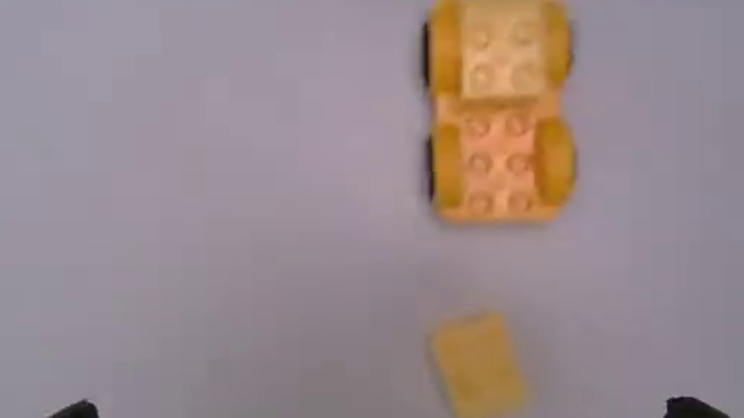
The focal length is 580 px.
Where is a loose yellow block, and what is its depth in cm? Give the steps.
Location: (480, 368)
Edges: (439, 379), (514, 357)
Size in pixels = sqrt((514 - 439)^2 + (379 - 357)^2) = 78 px
Real size ≈ 3.3 cm
Distance from the camera = focal length * real size / size in pixels = 580 * 3.3 / 78 = 24.5 cm
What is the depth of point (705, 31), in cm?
25.3
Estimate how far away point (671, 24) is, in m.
0.25
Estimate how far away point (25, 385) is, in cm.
27.1
